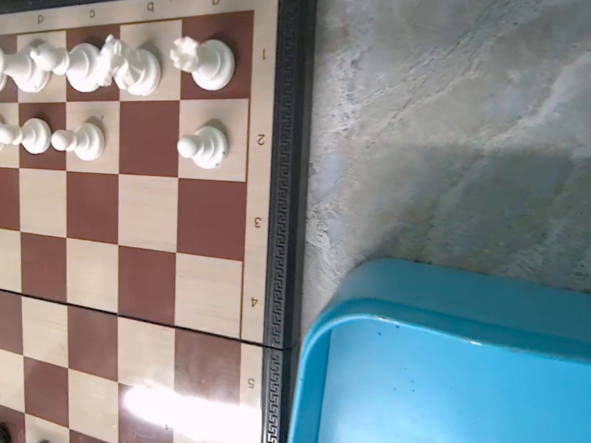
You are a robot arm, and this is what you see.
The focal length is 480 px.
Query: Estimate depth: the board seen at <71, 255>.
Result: Roughly 22.3 cm from the viewpoint.
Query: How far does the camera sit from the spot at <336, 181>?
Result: Depth: 20.0 cm.
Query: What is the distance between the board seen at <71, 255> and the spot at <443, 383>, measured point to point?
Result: It comes to 17.1 cm.
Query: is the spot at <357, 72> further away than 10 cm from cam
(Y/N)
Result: Y
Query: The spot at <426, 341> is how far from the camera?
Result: 19.5 cm.
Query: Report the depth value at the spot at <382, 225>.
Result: About 19.7 cm from the camera.
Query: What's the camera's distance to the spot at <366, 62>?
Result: Close to 19.2 cm.
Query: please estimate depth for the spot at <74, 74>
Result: Its depth is about 19.8 cm.
